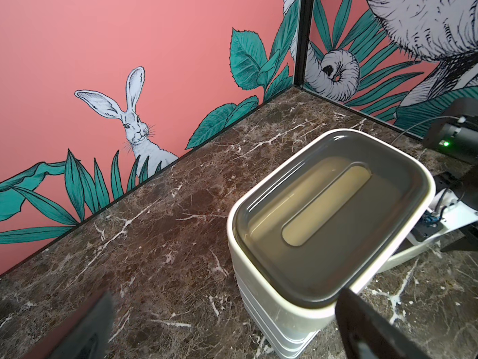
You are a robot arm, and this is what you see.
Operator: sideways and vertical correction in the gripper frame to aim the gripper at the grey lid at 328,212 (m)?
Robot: Right 0.099 m, down 0.040 m.
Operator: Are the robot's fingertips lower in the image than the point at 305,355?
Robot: No.
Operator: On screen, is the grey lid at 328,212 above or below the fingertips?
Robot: Above.
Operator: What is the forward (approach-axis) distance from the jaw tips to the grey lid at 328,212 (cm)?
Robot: Approx. 11.1 cm.
